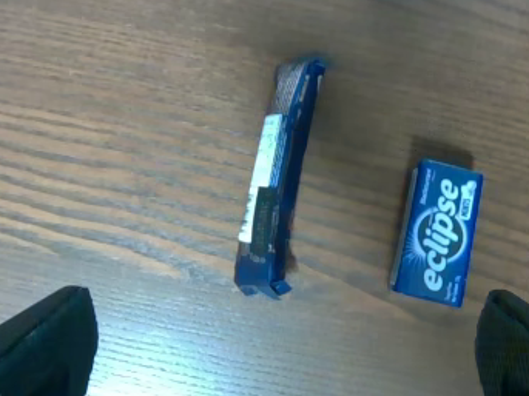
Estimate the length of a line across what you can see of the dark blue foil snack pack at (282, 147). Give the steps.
Physical size ≈ 13.2 cm
Edges: (260, 292), (296, 62)
Size in pixels = √((296 - 260)² + (292 - 62)²) = 233 px
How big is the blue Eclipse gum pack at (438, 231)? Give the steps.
Physical size ≈ 7.5 cm
Edges: (424, 298), (452, 167)
Size in pixels = √((452 - 424)² + (298 - 167)²) = 134 px
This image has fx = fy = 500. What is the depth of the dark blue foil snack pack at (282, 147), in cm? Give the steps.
Distance = focal length · physical size / size in pixels = 500 · 13.2 / 233 = 28.3 cm
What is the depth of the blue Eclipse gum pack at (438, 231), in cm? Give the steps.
Distance = focal length · physical size / size in pixels = 500 · 7.5 / 134 = 28.0 cm
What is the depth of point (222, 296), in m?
0.287
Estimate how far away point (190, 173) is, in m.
0.299
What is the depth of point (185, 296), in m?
0.285
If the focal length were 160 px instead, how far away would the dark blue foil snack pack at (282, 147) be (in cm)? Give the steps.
Distance = focal length · physical size / size in pixels = 160 · 13.2 / 233 = 9.1 cm
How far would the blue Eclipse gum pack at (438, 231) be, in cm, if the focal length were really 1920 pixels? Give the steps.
Distance = focal length · physical size / size in pixels = 1920 · 7.5 / 134 = 107.5 cm
